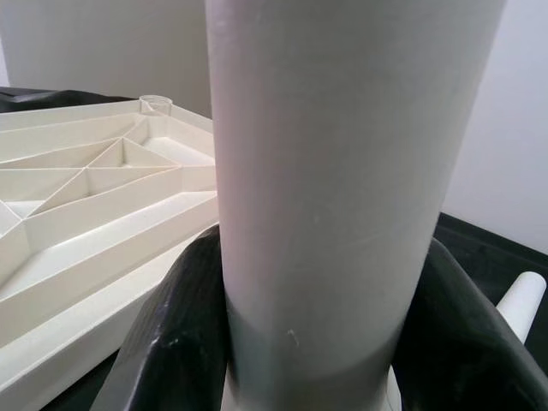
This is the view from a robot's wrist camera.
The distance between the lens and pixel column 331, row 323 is 56mm.
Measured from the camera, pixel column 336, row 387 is 62mm away.
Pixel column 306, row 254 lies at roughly 53mm from the camera.
